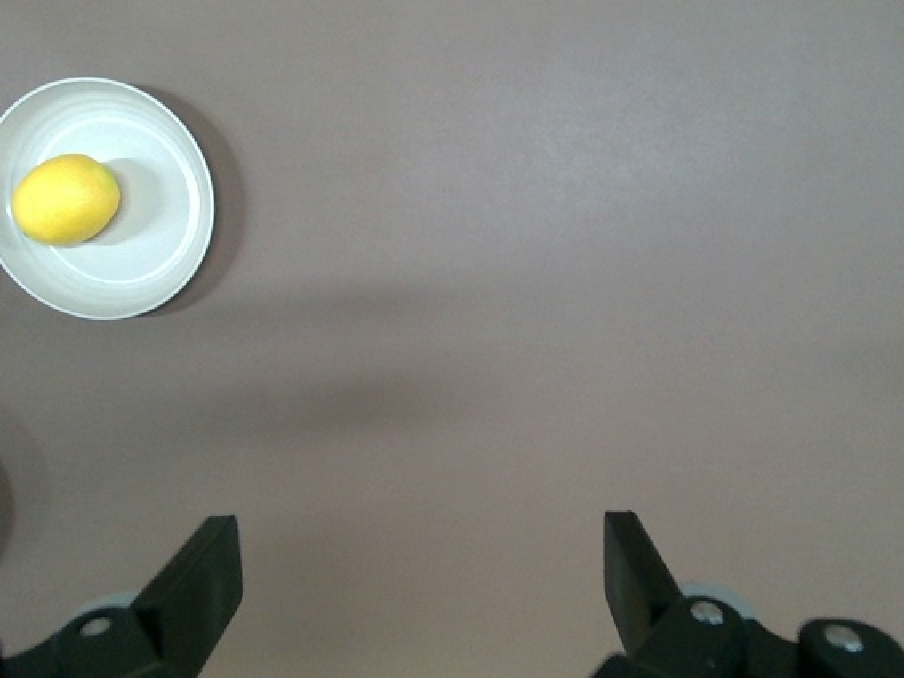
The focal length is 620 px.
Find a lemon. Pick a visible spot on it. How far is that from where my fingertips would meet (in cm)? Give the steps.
Where the fingertips would meet: pixel (423, 522), depth ≈ 16.4 cm
Lemon: pixel (64, 202), depth ≈ 46.8 cm
Ahead = object depth - fingertip depth = 46.8 - 16.4 = 30.4 cm
Right of the fingertips ≈ -29.4 cm
Down from the fingertips ≈ -13.2 cm
Total distance = sqrt(ahead^2 + right^2 + down^2) = sqrt(30.4^2 + (-29.4)^2 + (-13.2)^2) = 44.3 cm
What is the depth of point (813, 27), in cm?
50.1
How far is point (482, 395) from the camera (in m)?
0.546
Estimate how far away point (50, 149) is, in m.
0.516
